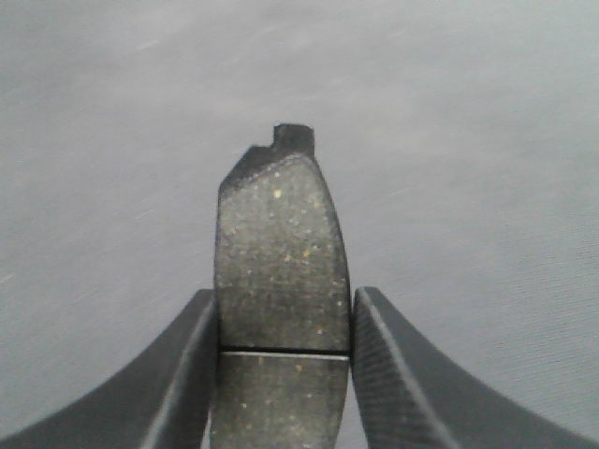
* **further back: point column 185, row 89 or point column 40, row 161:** Point column 185, row 89
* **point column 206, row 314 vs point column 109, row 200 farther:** Point column 109, row 200
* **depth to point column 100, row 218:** 35.5 centimetres
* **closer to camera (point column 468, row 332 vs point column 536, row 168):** Point column 468, row 332
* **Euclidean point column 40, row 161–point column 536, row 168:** 44.2 centimetres
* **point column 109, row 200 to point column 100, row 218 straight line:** 1.7 centimetres
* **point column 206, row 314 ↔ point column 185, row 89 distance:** 37.5 centimetres
